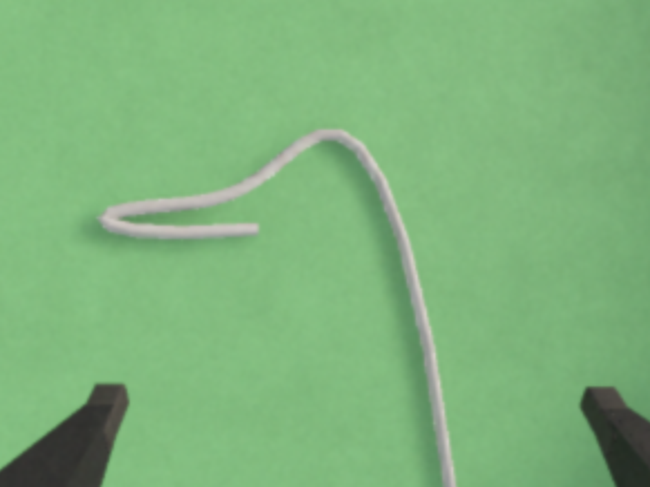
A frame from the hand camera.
- I want to know how far the surface at (x=597, y=61) is from the camera. Answer in centimeters.
- about 28.5 centimeters
- I need to know: is the surface at (x=72, y=407) nearer the camera than the surface at (x=644, y=175) is? (Y/N)
- Y
- How much extra distance from the camera does the surface at (x=619, y=110) have compared with the surface at (x=271, y=421) in centimeters?
- about 5.6 centimeters
